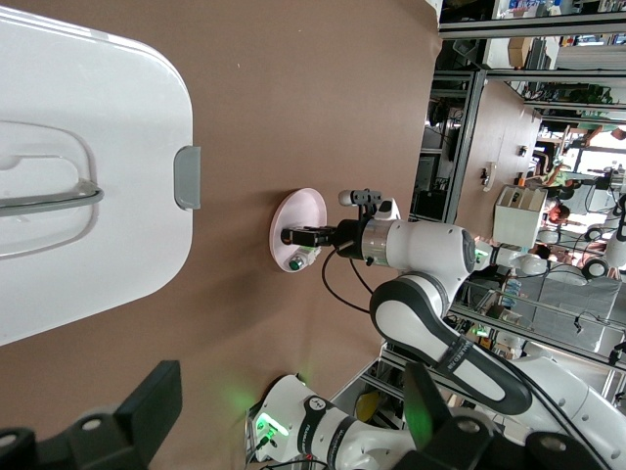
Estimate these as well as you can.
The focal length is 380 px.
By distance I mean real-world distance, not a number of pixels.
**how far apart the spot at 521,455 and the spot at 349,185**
Around 88.7 centimetres, point to point.

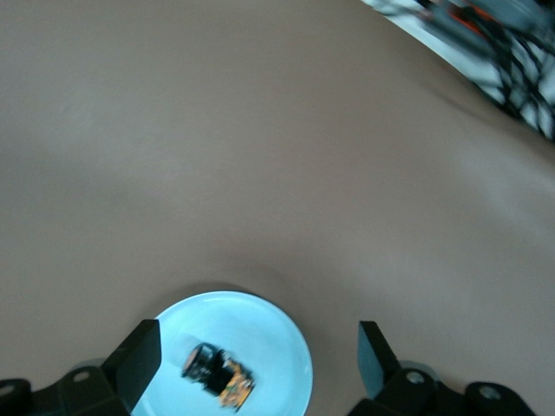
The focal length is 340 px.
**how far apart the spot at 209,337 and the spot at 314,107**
Around 26.7 centimetres, point to point.

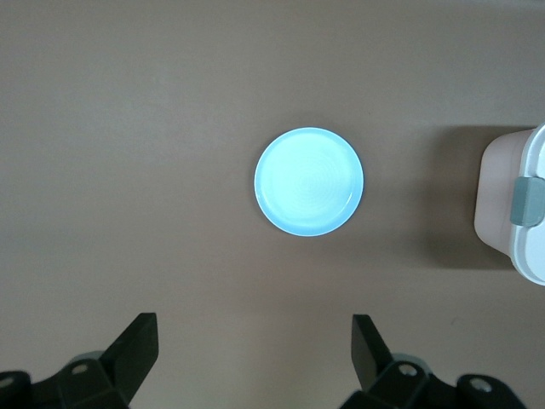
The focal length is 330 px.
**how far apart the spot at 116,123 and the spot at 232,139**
Around 20.1 centimetres, point to point.

